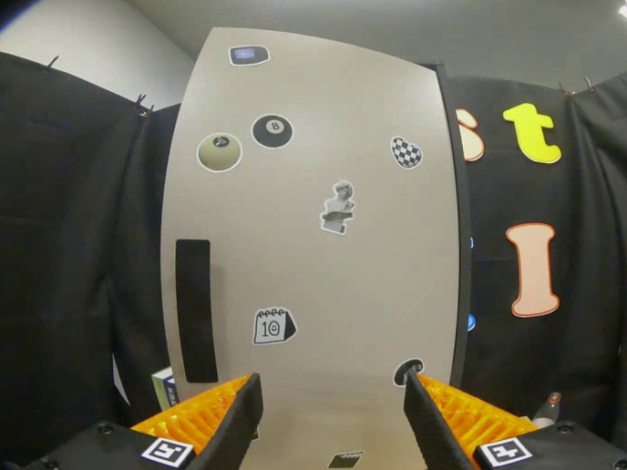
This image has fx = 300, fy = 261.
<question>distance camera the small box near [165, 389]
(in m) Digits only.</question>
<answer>0.512</answer>
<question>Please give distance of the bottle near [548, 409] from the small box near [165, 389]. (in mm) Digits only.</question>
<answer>845</answer>
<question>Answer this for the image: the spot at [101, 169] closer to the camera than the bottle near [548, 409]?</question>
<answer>no</answer>
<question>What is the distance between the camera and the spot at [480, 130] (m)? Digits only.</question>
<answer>0.764</answer>
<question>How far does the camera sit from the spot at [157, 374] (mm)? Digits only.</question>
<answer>540</answer>
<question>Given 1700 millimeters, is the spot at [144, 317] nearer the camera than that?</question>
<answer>yes</answer>
